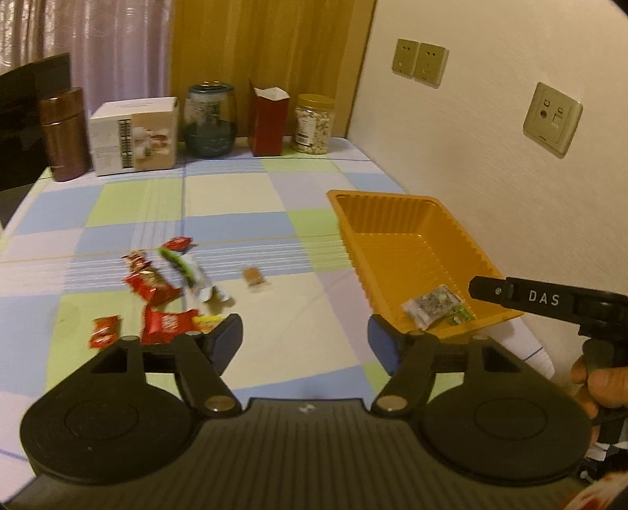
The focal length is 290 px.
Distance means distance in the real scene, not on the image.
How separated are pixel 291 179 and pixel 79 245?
411 mm

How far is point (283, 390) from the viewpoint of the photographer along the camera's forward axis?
259 millimetres

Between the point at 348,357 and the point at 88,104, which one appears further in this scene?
the point at 88,104

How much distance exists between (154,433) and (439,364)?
0.083m

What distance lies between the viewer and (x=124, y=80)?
1.084 m

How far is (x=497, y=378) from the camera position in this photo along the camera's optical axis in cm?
6.1

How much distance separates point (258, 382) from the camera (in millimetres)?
262

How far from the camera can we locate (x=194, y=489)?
1.36 inches

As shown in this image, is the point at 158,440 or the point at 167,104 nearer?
the point at 158,440

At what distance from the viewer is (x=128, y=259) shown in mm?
343

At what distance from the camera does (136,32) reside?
932 millimetres

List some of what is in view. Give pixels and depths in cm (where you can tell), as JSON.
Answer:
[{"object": "orange plastic tray", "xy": [397, 220], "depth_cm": 47.4}, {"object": "brown canister", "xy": [65, 133], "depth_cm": 41.7}, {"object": "white box", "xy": [134, 135], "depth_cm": 47.9}, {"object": "red carton", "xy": [269, 120], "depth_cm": 58.9}, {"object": "dark glass jar", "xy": [210, 120]}]

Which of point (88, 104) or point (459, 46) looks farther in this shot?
point (88, 104)

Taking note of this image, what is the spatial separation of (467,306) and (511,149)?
0.843 feet

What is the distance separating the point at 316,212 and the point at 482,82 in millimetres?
384

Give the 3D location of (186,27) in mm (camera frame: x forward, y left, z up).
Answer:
(485, 271, 503)

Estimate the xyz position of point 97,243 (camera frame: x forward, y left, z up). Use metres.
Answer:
(0.363, 0.313, 0.008)

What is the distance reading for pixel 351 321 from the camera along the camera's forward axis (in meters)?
0.337
